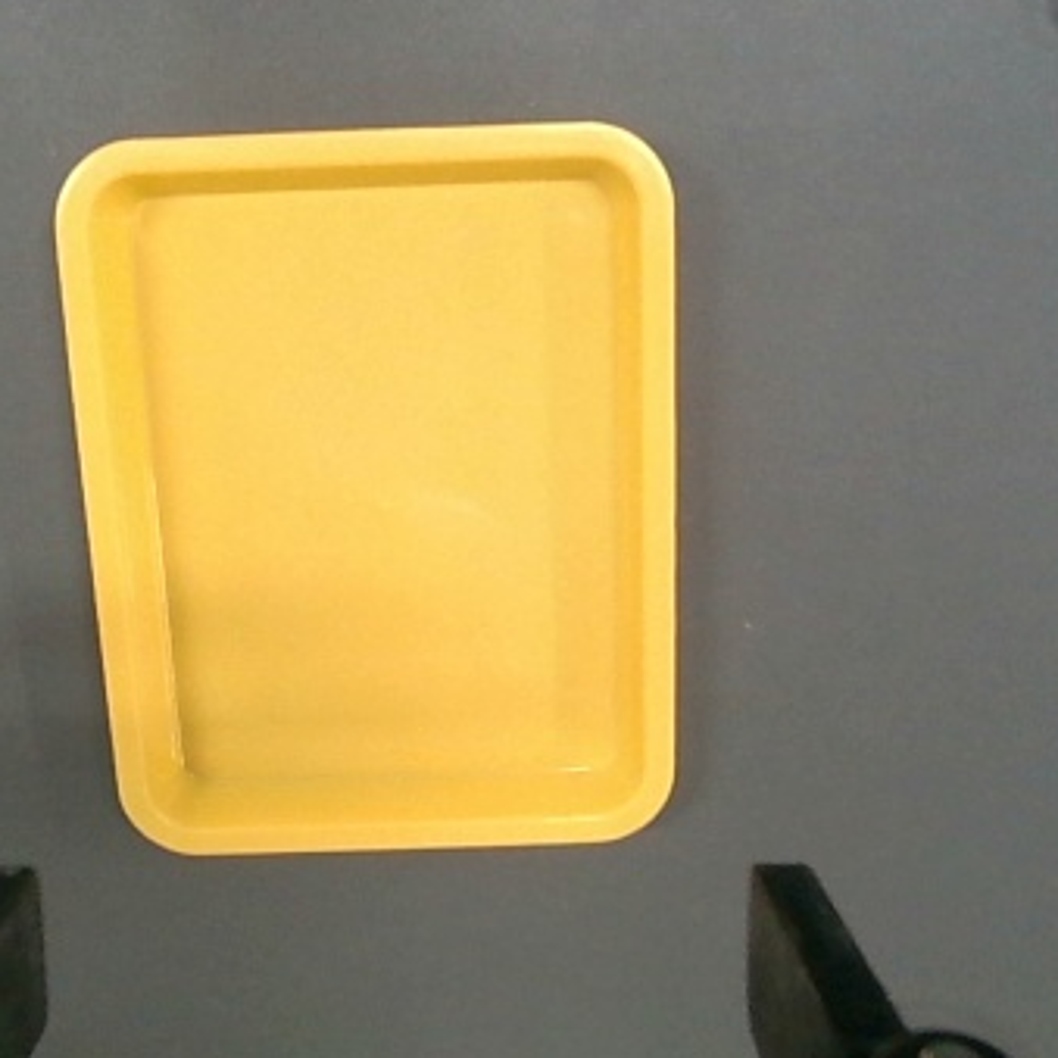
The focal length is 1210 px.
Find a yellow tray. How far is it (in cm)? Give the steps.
Location: (369, 354)
Opposite edges: (362, 134), (384, 848)
Apparent size = sqrt((384 - 362)^2 + (848 - 134)^2) = 714 px
Physical size: about 33.5 cm
Distance from the camera = focal length * physical size / apparent size = 1210 * 33.5 / 714 = 56.8 cm
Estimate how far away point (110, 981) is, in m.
0.636
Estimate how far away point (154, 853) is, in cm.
61.8
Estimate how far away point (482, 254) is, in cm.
54.7
